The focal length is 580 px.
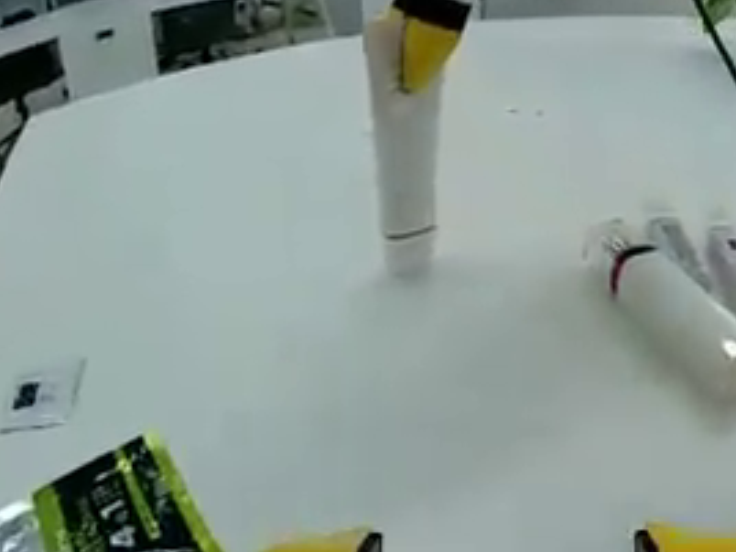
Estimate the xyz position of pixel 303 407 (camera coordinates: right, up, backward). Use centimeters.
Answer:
(-4.0, -7.8, -34.1)

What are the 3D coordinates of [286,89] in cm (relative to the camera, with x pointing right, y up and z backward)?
(-13.4, 28.4, -86.4)

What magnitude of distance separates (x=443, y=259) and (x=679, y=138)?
0.399 m

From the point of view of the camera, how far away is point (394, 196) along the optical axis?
0.396 m

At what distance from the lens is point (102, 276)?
1.567 ft

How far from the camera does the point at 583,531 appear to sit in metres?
0.251

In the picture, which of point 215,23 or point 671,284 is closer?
point 671,284

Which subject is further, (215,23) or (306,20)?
(306,20)

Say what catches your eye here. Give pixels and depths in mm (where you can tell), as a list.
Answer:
- red band (619, 265)
- white round table (284, 396): 349 mm

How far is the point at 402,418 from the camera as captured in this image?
32.7 centimetres

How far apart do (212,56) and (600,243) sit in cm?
325.7

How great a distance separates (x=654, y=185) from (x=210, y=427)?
0.472 m

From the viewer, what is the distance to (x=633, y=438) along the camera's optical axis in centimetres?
29.2

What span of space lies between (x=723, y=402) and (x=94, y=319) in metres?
0.455

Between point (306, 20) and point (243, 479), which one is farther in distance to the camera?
point (306, 20)

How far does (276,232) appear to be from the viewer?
0.508 m

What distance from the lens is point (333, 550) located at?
0.097 meters

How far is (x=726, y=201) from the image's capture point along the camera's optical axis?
1.621 ft
